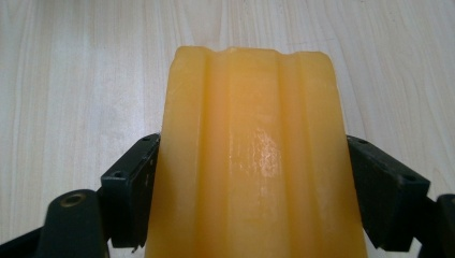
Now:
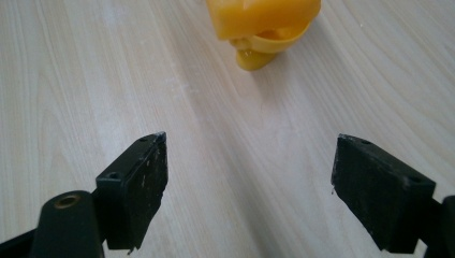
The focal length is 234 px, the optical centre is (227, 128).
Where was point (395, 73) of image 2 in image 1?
out of view
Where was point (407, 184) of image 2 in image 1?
on the gripper
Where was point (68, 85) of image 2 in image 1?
[20, 195]
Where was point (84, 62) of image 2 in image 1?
[47, 169]
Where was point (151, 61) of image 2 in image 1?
hidden
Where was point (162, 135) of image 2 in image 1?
on the gripper
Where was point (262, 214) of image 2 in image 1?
out of view
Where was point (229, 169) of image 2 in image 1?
out of view
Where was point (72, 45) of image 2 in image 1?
[41, 140]
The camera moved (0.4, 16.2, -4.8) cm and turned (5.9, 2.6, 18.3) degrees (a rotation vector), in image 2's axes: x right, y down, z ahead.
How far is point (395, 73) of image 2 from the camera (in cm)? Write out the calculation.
Same point in image 1: out of view, so can't triangulate
Estimated depth ~ 20.6 cm
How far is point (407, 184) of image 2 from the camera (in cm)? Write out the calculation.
Same point in image 1: it moves with the camera, so can't triangulate
Estimated depth ~ 6.3 cm
